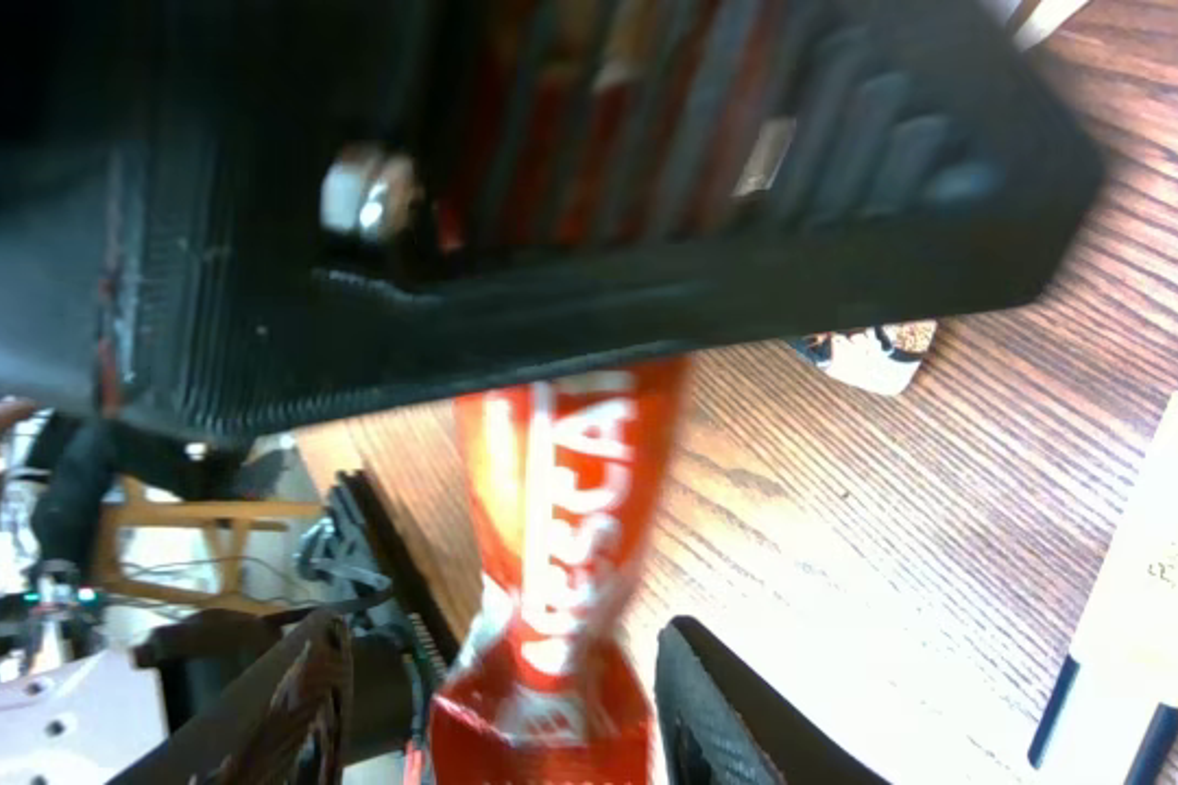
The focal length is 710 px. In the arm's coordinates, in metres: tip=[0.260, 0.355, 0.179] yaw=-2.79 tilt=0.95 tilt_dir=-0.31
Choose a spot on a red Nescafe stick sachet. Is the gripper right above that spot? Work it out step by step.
Red Nescafe stick sachet: at (539, 716)
Spot straight below the gripper: (953, 542)
Error right in the picture ≈ 0.006 m (measured in the arm's xy plane; from this camera angle, the point appears left of the landing spot)
Error up in the picture ≈ -0.007 m
Picture right, in the arm's axes = (cos(yaw), sin(yaw)) = (cos(-2.79), sin(-2.79)) = (-0.939, -0.344)
Picture up, in the arm's axes = (-sin(yaw), cos(yaw)) = (0.344, -0.939)
Move = error right · picture right + error up · picture up = 0.006 · (-0.939, -0.344) + (-0.007) · (0.344, -0.939) = (-0.008, 0.005) m
Goal = tip + move = (0.260, 0.355) + (-0.008, 0.005) = (0.252, 0.360) m
Length of the move = √((-0.008)² + 0.005²) = 0.009 m
Lined up (within 0.02 m)? 0.009 < 0.02, so yes
